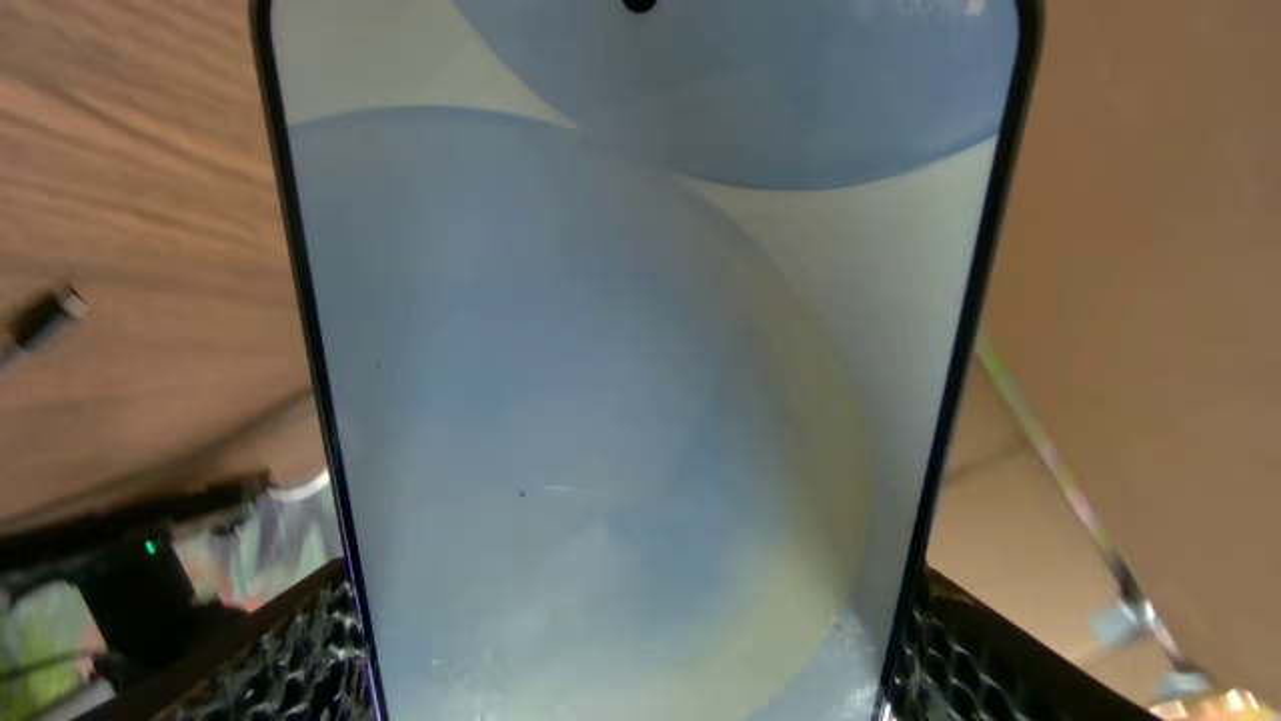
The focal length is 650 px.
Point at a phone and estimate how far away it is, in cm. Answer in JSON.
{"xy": [643, 203], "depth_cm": 6.7}
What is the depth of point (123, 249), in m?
0.236
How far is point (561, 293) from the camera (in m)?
0.071
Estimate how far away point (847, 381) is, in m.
0.073
